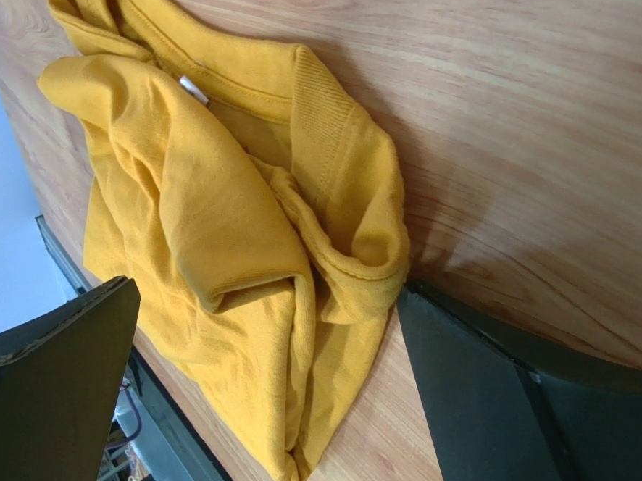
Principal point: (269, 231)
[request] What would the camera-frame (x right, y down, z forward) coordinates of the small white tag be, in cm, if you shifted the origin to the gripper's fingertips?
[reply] (-3.3, -7.8, 4.2)
